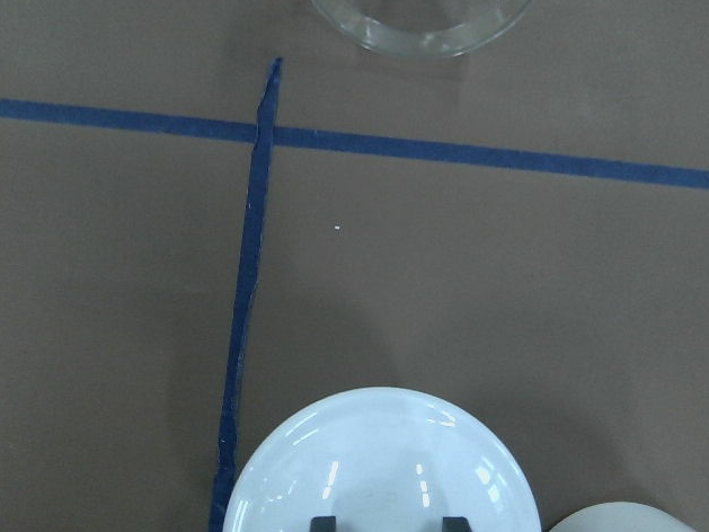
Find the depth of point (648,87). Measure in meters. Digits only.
0.266
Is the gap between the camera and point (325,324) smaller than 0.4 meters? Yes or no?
yes
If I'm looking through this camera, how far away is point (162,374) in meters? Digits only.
0.245
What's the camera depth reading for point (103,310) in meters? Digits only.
0.246
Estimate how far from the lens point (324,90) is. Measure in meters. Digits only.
0.259
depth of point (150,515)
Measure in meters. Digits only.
0.240
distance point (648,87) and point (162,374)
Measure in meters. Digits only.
0.279
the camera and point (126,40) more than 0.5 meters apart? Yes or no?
no
